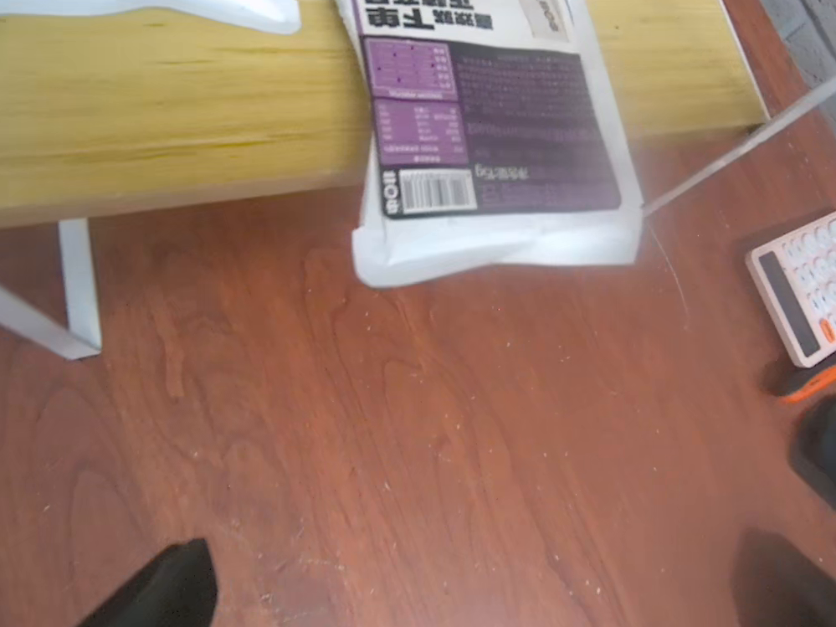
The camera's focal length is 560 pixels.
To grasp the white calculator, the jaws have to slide right.
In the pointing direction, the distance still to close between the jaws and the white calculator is 304 mm.
